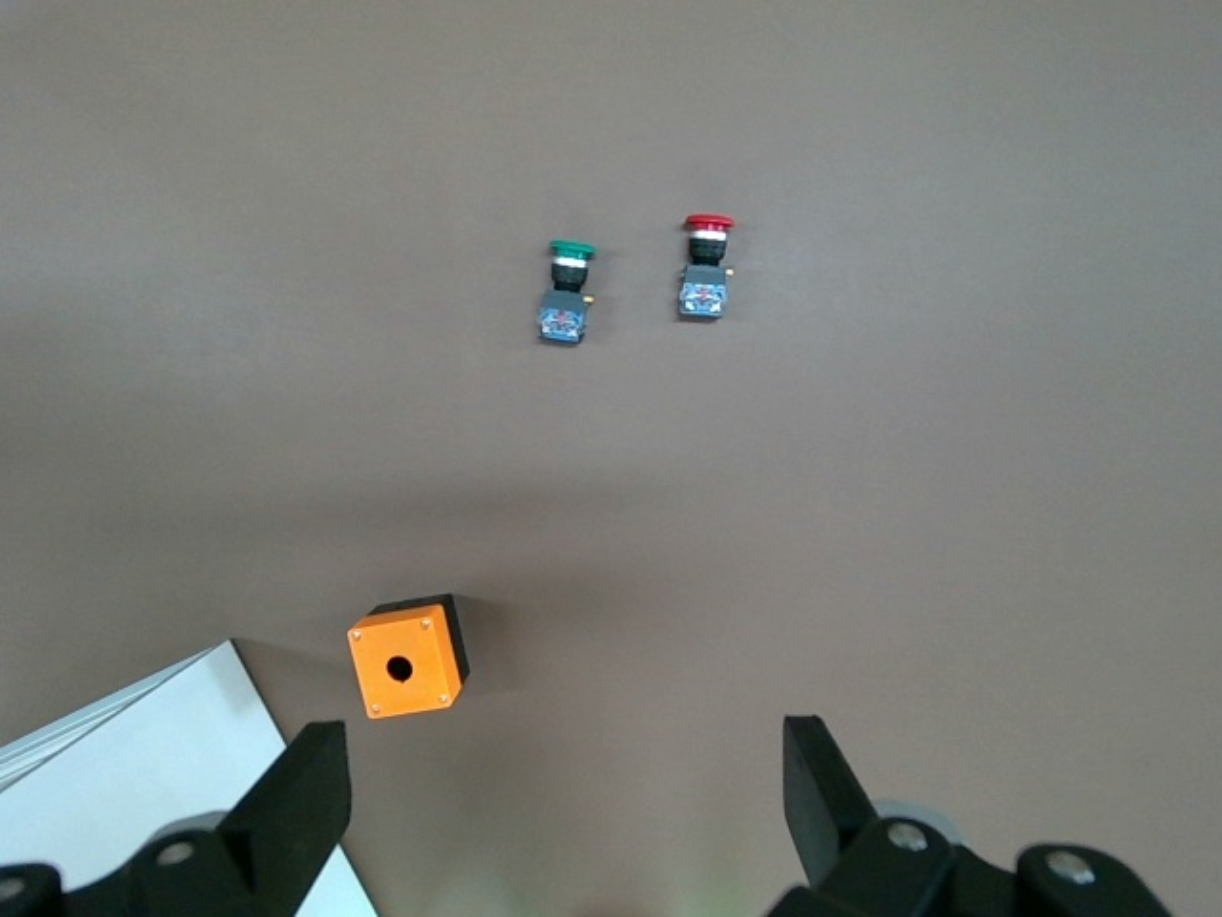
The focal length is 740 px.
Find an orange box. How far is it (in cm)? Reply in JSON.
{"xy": [409, 658], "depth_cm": 59.3}
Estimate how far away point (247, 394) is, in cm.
63.8
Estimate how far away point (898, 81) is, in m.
0.57
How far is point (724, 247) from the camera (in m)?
0.58
